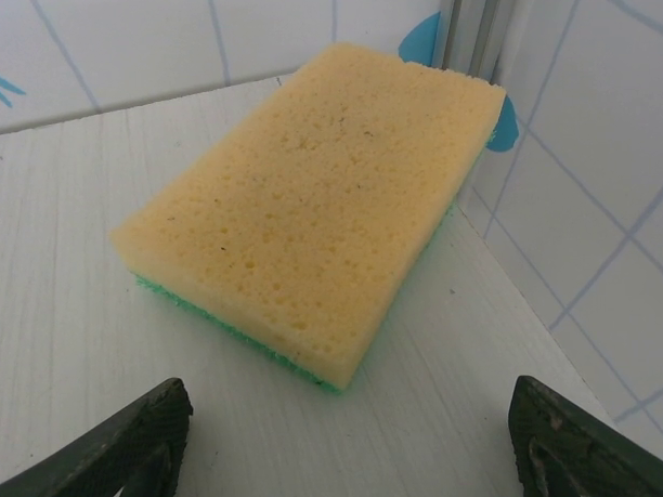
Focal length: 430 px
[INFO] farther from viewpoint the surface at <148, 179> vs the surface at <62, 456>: surface at <148, 179>
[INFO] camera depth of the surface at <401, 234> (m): 0.105
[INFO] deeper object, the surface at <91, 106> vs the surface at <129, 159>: surface at <91, 106>
